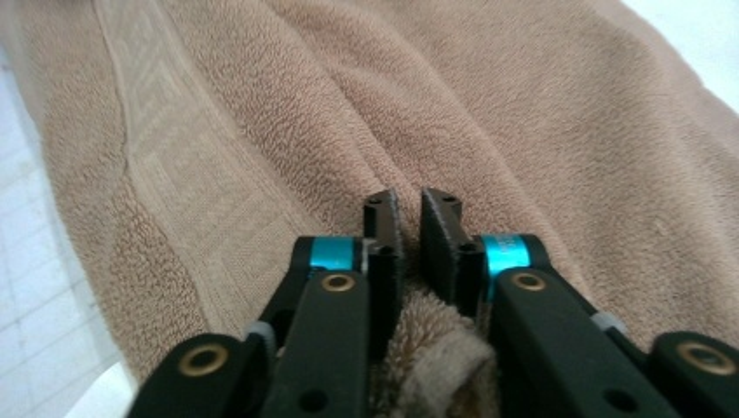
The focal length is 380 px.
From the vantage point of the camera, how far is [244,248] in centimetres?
12.6

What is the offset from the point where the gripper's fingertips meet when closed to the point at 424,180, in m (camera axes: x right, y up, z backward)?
(0.011, 0.017, -0.023)

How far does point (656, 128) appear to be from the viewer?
156mm

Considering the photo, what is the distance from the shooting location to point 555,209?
0.439ft

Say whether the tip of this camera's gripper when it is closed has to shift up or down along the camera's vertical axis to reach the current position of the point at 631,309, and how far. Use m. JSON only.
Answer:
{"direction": "down", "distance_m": 0.020}

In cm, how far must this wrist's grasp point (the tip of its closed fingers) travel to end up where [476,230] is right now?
2.7

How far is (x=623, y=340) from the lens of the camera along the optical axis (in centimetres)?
6.0

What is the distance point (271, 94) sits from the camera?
14.6 cm

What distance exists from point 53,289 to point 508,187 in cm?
18.9

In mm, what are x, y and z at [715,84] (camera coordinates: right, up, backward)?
(154, 55, -167)

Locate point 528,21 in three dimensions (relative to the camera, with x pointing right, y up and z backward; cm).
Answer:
(8.3, 9.7, -19.6)

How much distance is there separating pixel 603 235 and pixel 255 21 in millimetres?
159

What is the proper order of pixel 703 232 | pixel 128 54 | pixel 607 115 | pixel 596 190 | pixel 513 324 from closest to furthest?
pixel 513 324 → pixel 703 232 → pixel 596 190 → pixel 607 115 → pixel 128 54

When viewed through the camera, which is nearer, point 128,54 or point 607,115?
point 607,115

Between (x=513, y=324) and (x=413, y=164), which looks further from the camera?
(x=413, y=164)

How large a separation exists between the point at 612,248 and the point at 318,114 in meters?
0.11

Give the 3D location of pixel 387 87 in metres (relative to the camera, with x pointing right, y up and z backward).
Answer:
(0.008, 0.052, -0.162)

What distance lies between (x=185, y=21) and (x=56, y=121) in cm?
8.2

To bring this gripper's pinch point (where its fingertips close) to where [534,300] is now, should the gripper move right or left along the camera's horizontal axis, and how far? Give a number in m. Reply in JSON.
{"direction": "right", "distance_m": 0.020}

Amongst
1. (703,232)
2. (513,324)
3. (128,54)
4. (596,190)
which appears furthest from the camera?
(128,54)

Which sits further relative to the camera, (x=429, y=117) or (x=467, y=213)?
(x=429, y=117)

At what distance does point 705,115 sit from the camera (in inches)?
6.22

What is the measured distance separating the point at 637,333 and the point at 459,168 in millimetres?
71

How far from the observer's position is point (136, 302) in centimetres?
12.2

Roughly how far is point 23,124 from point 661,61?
1.083ft

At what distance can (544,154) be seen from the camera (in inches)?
6.19

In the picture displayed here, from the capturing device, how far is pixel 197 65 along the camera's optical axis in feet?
0.55
